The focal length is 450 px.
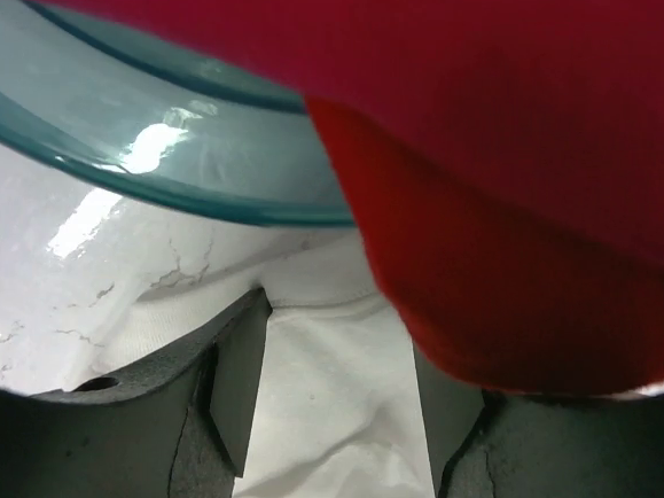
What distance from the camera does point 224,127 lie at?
13.4 centimetres

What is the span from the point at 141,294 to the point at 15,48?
7.8cm

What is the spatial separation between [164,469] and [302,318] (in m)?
0.095

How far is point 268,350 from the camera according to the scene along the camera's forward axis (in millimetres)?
162

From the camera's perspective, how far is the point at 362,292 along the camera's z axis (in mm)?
158

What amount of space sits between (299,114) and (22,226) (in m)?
0.092

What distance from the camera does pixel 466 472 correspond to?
0.273 feet

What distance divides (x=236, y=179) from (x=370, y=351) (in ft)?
0.257

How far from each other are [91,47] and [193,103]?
0.100ft

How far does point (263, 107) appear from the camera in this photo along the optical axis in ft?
0.437

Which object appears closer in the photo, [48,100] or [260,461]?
[48,100]

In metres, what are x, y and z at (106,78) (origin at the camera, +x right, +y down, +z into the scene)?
(-0.064, -0.048, 0.127)

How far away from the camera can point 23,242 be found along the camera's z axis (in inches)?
5.50

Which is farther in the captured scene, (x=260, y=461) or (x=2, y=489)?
(x=260, y=461)

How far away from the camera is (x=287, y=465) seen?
0.180 metres

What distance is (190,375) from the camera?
79mm

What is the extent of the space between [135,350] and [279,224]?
6.7cm

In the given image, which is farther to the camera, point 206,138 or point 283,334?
point 283,334

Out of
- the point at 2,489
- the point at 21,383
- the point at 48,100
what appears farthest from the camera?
the point at 21,383

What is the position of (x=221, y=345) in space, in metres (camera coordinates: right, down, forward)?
(-0.023, 0.020, 0.095)

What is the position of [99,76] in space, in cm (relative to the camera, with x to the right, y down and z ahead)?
(-6.6, -4.9, 12.7)

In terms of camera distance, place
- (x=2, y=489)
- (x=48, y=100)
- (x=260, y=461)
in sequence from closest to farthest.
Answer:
(x=2, y=489) → (x=48, y=100) → (x=260, y=461)

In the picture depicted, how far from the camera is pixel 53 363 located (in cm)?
15.4
